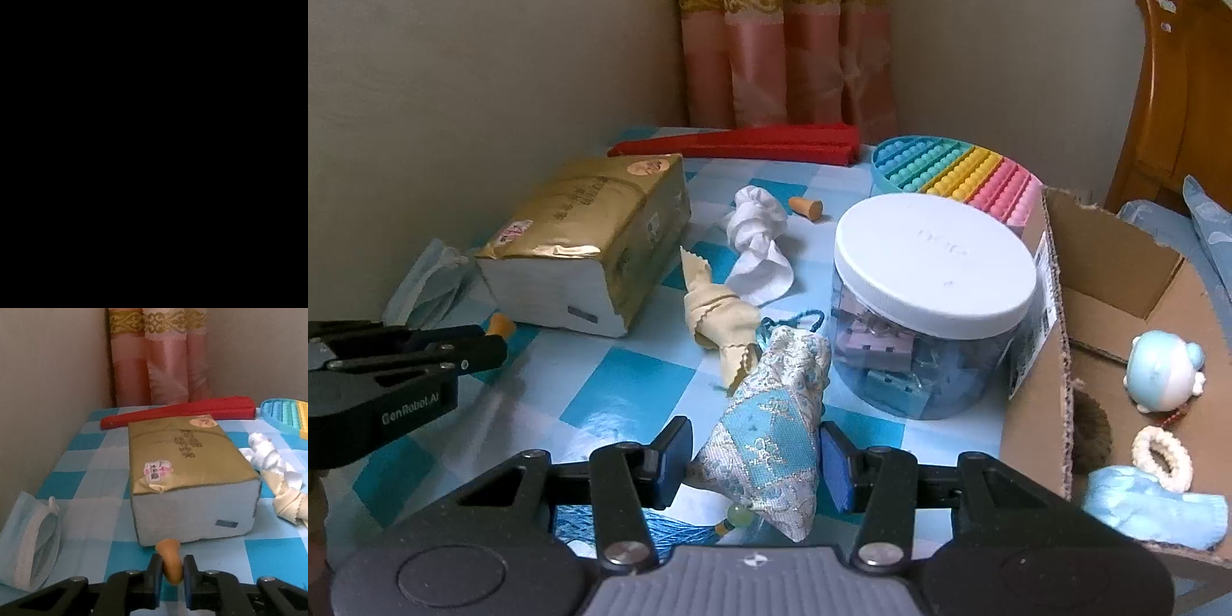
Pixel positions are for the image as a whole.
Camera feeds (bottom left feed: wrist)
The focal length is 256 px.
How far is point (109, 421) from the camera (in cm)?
39.0
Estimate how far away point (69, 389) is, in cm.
34.4
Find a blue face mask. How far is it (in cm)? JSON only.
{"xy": [29, 540], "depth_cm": 16.7}
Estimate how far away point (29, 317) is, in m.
0.196
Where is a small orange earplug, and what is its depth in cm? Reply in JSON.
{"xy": [170, 561], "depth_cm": 14.2}
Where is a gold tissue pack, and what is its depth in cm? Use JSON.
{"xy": [187, 472], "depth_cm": 17.7}
